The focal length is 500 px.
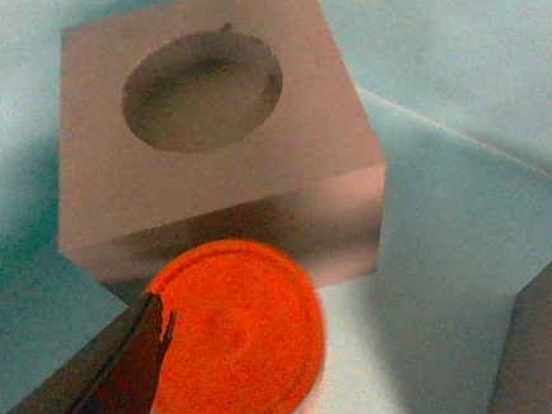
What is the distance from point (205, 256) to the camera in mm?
130

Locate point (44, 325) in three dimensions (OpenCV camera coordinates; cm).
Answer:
(-9.5, 4.9, 21.5)

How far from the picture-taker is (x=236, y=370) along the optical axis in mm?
116

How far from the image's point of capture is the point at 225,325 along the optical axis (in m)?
0.121

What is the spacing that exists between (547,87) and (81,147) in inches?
6.78

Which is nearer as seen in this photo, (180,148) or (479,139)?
(180,148)

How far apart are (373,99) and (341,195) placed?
12.6 cm

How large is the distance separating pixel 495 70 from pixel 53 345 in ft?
0.698

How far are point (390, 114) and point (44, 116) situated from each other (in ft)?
0.517

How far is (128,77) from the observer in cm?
16.7

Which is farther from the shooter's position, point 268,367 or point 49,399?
point 268,367

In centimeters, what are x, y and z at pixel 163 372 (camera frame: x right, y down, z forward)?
(-2.5, 3.8, 11.7)

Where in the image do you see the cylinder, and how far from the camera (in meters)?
(235,336), 0.119 meters

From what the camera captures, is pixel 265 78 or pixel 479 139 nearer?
pixel 265 78

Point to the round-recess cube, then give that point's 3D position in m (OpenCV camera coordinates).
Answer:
(216, 140), at (-0.018, -0.021, 0.157)

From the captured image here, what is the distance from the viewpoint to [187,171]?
145 mm

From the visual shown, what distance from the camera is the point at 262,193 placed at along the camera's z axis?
0.453ft

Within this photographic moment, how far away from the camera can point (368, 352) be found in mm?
197

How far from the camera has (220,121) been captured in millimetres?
162
